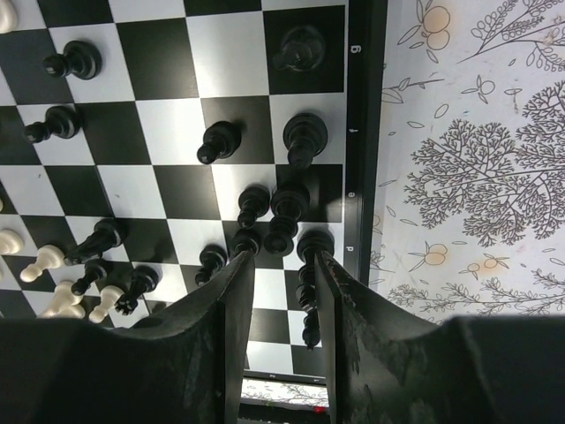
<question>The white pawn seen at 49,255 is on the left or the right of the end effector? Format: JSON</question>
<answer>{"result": "left"}</answer>
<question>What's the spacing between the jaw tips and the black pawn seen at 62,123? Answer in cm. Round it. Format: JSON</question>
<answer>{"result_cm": 12}</answer>
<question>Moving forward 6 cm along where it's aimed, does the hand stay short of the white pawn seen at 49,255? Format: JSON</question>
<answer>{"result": false}</answer>
